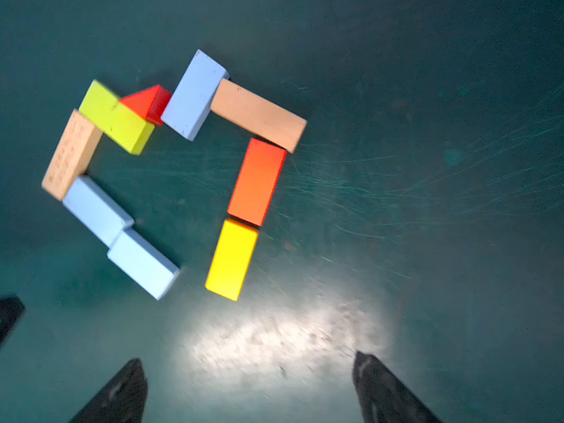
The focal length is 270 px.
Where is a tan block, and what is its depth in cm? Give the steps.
Pixel: (80, 138)
Edges: (54, 196), (88, 120)
Size in the image = sqrt((88 - 54)^2 + (196 - 120)^2) = 83 px
True size: about 7.4 cm
Distance = focal length * true size / size in the image = 270 * 7.4 / 83 = 24.1 cm
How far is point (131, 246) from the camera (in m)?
0.241
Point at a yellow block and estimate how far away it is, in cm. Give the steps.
Pixel: (236, 242)
Edges: (220, 294), (242, 224)
Size in the image = sqrt((242 - 220)^2 + (294 - 224)^2) = 73 px
True size: about 5.9 cm
Distance = focal length * true size / size in the image = 270 * 5.9 / 73 = 21.8 cm
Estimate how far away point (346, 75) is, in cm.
21.1
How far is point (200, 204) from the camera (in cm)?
24.0
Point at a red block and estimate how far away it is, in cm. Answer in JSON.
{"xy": [149, 102], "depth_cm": 21.8}
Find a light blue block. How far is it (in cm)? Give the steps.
Pixel: (186, 112)
Edges: (177, 85), (210, 104)
Size in the image = sqrt((210 - 177)^2 + (104 - 85)^2) = 38 px
True size: about 3.1 cm
Distance = focal length * true size / size in the image = 270 * 3.1 / 38 = 22.0 cm
